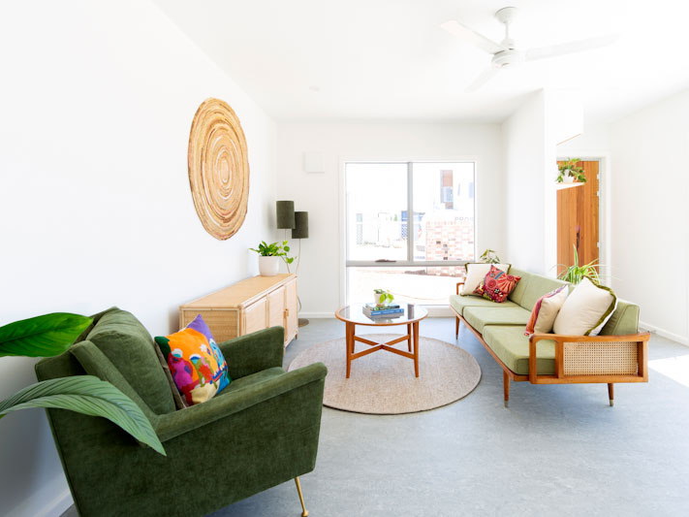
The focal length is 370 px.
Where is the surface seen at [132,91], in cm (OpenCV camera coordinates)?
(-123, -97, 220)

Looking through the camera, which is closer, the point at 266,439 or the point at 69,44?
the point at 266,439

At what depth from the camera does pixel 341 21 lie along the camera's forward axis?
102 inches

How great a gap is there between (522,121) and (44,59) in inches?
172

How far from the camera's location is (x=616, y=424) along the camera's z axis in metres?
2.22

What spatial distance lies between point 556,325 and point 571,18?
2.12m

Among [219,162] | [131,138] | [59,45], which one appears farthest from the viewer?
[219,162]

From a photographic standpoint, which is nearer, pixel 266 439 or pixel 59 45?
pixel 266 439

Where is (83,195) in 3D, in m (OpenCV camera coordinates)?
(-1.26, -0.31, 1.83)

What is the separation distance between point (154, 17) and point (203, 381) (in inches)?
91.5

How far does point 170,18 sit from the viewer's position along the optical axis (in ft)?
8.59

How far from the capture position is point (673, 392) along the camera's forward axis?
8.59 feet

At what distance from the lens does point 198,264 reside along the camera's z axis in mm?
2962

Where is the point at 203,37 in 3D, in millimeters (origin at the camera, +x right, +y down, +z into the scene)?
(-1073, -1683, 2857)

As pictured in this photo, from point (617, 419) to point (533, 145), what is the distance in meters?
2.86

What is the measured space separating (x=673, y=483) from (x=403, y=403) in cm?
141

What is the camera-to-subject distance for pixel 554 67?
3.31 metres

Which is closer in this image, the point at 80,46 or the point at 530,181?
the point at 80,46

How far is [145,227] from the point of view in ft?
7.62

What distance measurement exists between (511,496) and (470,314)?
1.90 meters

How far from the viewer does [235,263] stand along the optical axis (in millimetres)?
3723

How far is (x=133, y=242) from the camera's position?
7.22 feet

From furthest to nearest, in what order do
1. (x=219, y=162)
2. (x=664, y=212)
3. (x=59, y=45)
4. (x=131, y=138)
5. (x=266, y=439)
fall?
(x=664, y=212), (x=219, y=162), (x=131, y=138), (x=59, y=45), (x=266, y=439)
